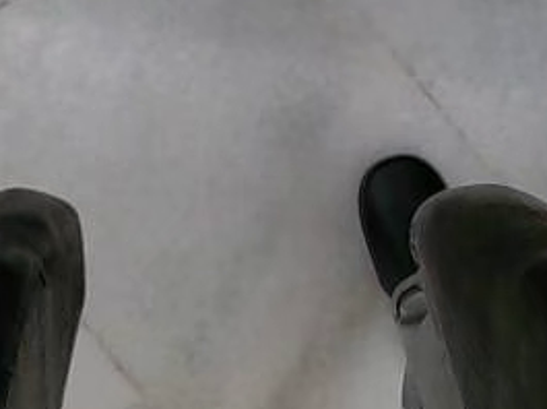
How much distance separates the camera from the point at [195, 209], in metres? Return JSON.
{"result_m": 0.657}

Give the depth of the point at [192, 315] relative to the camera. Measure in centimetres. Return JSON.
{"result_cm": 66.5}

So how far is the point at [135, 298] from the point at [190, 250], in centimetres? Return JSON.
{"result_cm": 5.9}

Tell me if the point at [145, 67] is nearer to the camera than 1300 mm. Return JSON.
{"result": true}

